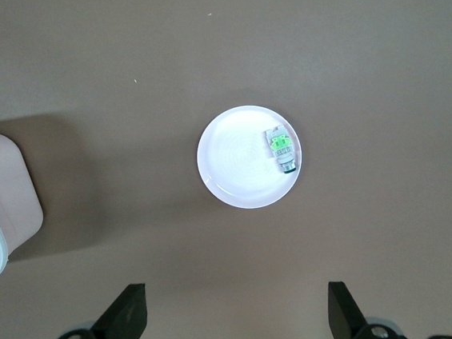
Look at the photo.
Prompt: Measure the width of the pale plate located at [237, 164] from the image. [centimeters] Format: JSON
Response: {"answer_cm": 18.4}

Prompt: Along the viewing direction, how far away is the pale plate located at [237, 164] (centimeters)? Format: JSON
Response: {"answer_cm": 56.3}

